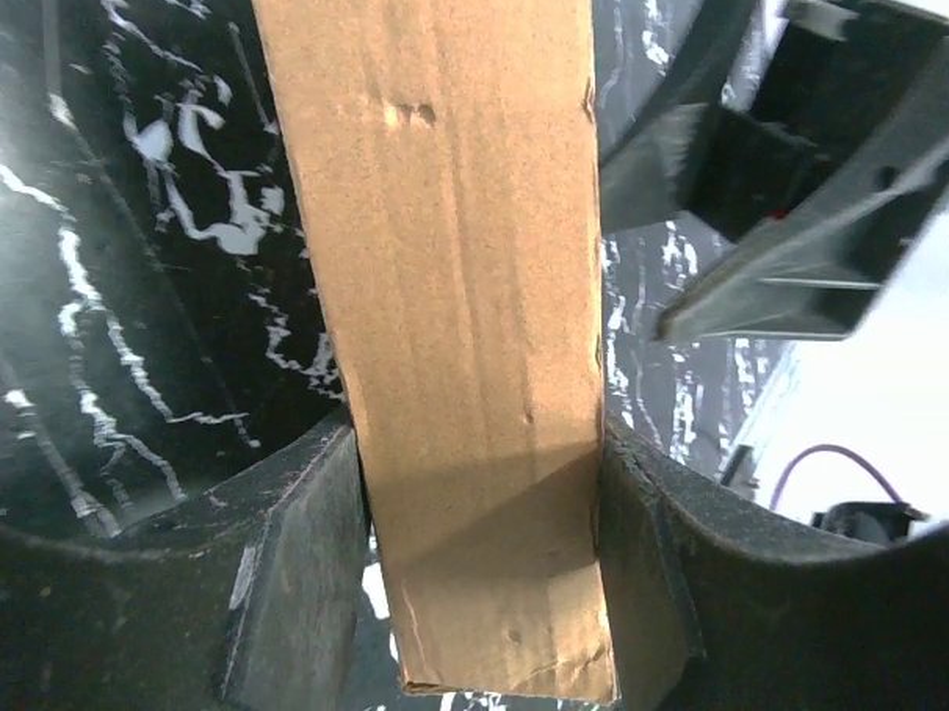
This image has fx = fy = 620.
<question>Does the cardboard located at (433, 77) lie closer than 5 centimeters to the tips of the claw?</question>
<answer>No</answer>
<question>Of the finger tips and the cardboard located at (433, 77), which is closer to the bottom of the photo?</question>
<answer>The finger tips</answer>
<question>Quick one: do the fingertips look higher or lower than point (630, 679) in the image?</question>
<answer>Higher</answer>
